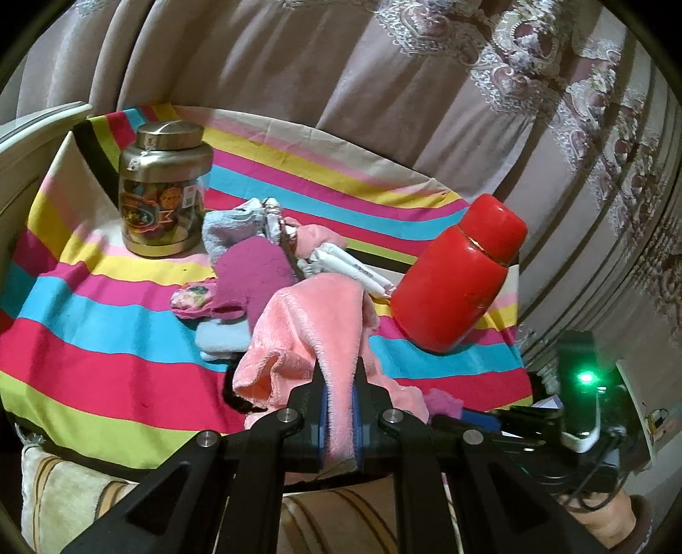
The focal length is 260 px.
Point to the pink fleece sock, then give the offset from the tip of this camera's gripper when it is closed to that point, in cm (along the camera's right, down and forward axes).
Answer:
(307, 324), offset (-1.2, -2.2, -1.9)

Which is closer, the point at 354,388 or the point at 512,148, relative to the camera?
the point at 354,388

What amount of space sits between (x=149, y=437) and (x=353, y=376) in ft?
0.603

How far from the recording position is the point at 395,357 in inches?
12.86

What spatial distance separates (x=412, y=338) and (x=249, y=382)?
29.0 cm

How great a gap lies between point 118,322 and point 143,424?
114 millimetres

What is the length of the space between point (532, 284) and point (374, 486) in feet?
3.133

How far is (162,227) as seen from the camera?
26.5 cm

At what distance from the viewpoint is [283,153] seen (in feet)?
1.728

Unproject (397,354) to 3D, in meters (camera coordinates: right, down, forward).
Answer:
(0.082, 0.080, 0.332)

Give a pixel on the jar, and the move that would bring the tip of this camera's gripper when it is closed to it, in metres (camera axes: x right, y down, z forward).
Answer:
(164, 188), offset (-0.195, -0.156, 0.104)

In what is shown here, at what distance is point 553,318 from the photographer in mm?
875

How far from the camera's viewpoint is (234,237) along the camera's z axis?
0.300 m

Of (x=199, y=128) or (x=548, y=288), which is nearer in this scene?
(x=199, y=128)

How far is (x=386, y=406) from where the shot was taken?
0.078 metres

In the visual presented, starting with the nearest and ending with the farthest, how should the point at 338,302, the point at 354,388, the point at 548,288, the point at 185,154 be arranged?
the point at 354,388, the point at 338,302, the point at 185,154, the point at 548,288

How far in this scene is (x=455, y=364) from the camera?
1.187 ft

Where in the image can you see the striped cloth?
(107,341)

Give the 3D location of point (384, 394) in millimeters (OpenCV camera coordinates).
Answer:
(17, 35, 85)

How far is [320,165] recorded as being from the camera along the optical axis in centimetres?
56.5
